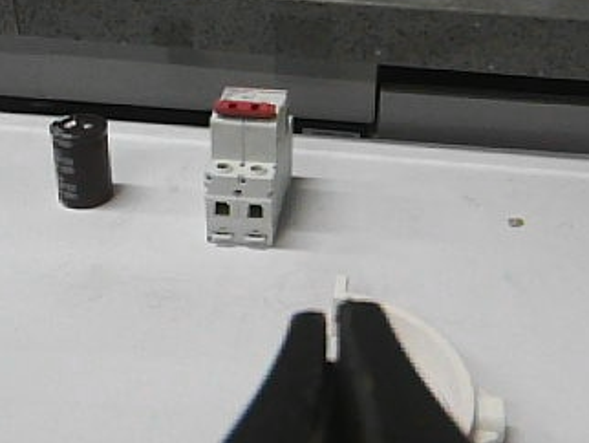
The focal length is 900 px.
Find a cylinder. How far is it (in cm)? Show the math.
Position in the image: (77, 134)
Opposite edges: (77, 114), (85, 207)
Span in the image = √((85 - 77)² + (207 - 114)²) = 93 px
Actual span ≈ 5.3 cm
Depth = focal length × actual span / span in the image = 900 × 5.3 / 93 = 51.3 cm
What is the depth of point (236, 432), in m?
0.084
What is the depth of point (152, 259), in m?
0.469
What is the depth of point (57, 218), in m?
0.501
